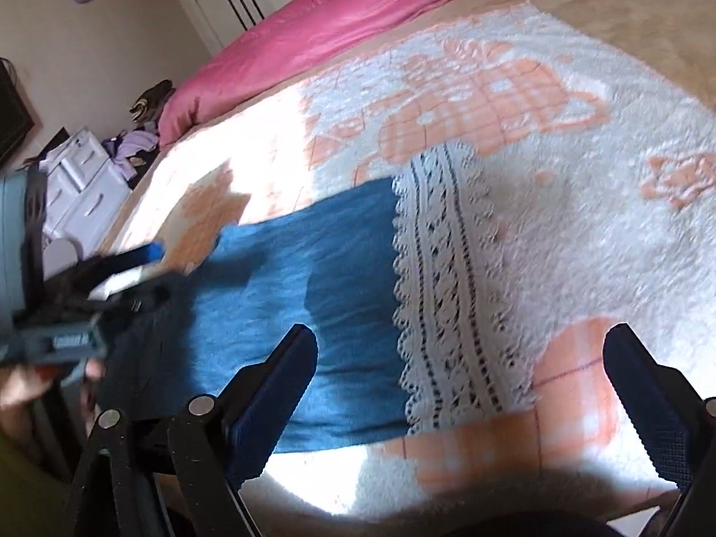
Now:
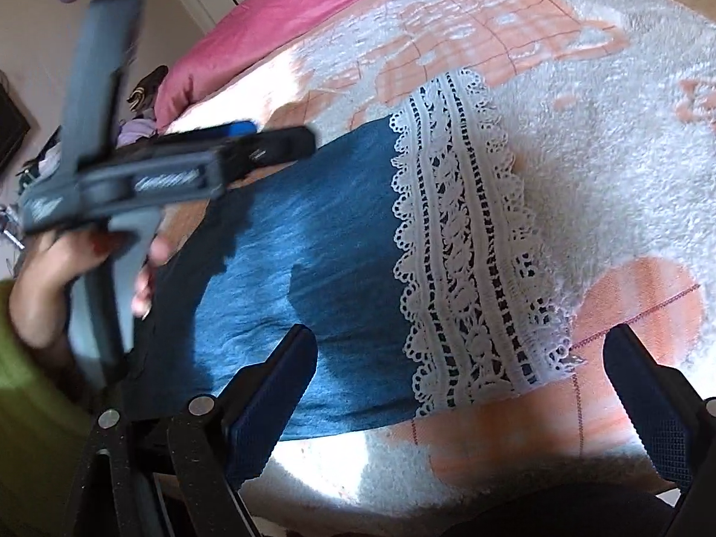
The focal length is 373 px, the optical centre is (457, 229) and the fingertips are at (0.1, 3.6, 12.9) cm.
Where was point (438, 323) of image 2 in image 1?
[428, 362]
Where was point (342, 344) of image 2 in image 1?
[346, 375]
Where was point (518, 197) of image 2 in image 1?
[498, 264]
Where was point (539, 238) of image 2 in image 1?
[511, 300]
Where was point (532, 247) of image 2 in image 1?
[505, 307]
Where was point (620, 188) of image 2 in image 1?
[582, 259]
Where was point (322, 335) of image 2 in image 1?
[328, 364]
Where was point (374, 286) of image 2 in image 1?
[375, 329]
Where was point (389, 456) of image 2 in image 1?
[381, 468]
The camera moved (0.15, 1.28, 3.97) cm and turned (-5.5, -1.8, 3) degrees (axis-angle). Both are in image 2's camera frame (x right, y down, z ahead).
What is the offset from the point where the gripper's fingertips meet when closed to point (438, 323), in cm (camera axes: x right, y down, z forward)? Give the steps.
Match in image 1: (428, 362)
Lens distortion: small
Corrected for the turn = (428, 362) rotated by (5.5, 1.8, -3) degrees = (446, 324)
Shift in x = 446 − 438 = 8 px, too small to triangulate
Depth by eye ≈ 16.0 cm
Right of the camera = (x − centre x) × depth ÷ focal length = (438 − 457) × 16.0 ÷ 373 = -0.8 cm
Down from the camera = (y − centre y) × depth ÷ focal length = (323 − 229) × 16.0 ÷ 373 = 4.0 cm
From the fingertips = (right, down, depth) − fingertips = (-0.8, 4.0, 16.0) − (0.1, 3.6, 12.9) = (-0.9, 0.4, 3.1) cm
Is that point where the fingertips would close? no
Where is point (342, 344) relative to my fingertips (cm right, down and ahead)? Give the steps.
Match in image 1: (346, 375)
Lens distortion: too large to triangulate
Depth by eye ≈ 17.2 cm
Right of the camera ≈ -5.7 cm
Down from the camera ≈ 5.7 cm
From the fingertips = (right, down, depth) − fingertips = (-5.7, 5.7, 17.2) − (0.1, 3.6, 12.9) = (-5.8, 2.1, 4.3) cm
Is that point where the fingertips would close? no
